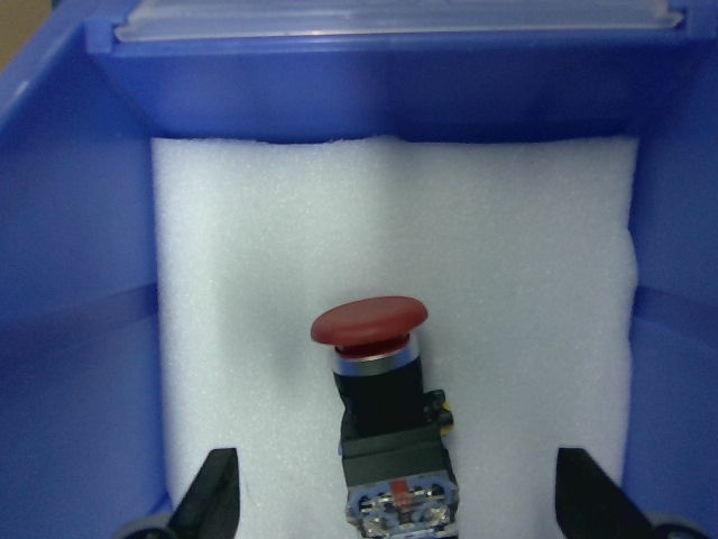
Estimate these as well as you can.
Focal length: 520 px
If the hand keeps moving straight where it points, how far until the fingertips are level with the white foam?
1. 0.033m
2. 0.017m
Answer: 1
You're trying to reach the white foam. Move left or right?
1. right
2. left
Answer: 1
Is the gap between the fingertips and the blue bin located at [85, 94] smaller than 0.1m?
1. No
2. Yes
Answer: 1
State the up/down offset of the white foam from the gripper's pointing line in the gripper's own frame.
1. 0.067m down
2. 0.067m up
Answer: 2
